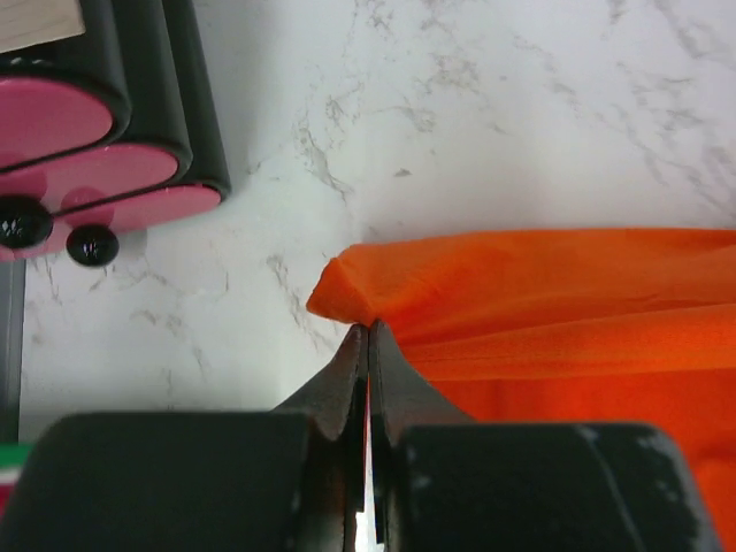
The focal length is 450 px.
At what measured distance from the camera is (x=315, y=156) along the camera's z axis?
333 millimetres

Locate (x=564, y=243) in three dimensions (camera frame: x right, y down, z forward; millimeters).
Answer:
(122, -22, 289)

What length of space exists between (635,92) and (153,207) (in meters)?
0.346

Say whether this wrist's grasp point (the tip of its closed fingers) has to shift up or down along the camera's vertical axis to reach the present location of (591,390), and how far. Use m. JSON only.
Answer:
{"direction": "down", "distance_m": 0.049}

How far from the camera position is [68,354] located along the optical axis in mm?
327

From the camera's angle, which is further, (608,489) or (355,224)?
(355,224)

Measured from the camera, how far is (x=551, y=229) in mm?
315

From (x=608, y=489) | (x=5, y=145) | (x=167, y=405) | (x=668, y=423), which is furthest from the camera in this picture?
(x=167, y=405)

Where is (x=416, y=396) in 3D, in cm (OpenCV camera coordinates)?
(0.8, 2.3, 8.7)

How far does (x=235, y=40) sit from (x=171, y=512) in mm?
388

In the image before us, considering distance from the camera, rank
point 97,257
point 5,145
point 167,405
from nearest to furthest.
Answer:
point 5,145 → point 97,257 → point 167,405

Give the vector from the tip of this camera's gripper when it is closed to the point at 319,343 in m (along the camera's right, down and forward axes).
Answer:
(-0.037, 0.027, 0.167)

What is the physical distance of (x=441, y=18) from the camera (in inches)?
13.39

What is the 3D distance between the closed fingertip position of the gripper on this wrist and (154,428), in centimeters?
11.7

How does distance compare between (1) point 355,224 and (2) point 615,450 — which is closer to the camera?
(2) point 615,450

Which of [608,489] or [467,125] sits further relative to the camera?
[467,125]

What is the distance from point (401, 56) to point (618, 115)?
6.44 inches

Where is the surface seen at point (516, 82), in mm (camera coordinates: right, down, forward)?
(105, -144, 330)

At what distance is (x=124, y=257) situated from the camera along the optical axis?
0.333 meters

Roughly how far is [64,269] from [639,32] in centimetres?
46.2

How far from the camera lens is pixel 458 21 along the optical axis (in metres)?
0.339

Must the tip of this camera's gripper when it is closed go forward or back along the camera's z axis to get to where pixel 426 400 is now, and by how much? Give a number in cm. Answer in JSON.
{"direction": "back", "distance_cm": 6.5}

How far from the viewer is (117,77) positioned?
0.186 meters

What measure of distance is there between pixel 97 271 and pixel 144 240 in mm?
42

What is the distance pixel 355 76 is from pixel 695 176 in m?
0.253

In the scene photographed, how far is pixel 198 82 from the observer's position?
30.2 centimetres

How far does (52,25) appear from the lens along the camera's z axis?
14.8cm
